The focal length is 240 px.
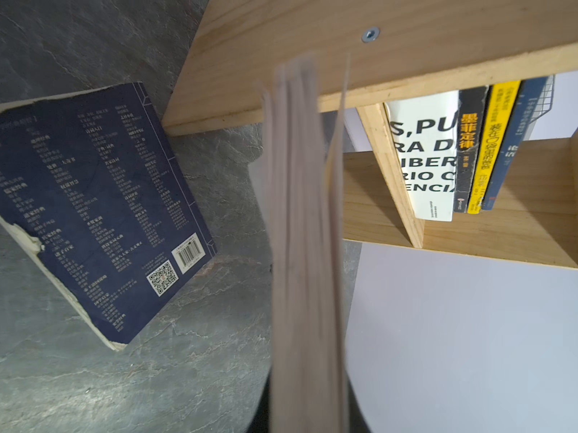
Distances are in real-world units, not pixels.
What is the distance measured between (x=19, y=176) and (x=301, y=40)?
209 millimetres

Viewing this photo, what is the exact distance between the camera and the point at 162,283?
0.256 meters

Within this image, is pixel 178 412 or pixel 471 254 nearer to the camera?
pixel 178 412

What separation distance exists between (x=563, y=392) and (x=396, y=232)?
0.591 m

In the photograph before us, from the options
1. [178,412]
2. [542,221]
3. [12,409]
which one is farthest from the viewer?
[542,221]

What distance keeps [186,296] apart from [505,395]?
0.814 metres

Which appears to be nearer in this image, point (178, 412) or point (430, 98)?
point (430, 98)

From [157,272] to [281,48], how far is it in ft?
0.731

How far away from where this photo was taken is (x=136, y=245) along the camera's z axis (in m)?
0.233

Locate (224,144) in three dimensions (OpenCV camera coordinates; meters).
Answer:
(-0.082, -0.088, 0.320)

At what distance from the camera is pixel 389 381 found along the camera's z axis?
71.7 centimetres

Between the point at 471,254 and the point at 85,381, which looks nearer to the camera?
the point at 85,381

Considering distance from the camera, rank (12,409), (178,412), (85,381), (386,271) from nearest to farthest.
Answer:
(12,409), (85,381), (178,412), (386,271)

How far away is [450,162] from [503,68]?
0.087 m

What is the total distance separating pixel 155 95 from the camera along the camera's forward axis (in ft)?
0.811

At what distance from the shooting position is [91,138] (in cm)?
20.0

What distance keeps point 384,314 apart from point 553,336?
0.414 m

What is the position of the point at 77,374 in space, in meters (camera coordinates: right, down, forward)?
(-0.175, 0.122, 0.213)

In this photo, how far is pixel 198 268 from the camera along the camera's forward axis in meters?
0.291

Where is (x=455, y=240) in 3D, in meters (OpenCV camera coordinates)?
(0.285, 0.038, 0.403)

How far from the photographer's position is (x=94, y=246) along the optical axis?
0.678ft

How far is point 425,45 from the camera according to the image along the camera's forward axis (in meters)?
0.119

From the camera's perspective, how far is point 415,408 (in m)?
0.673
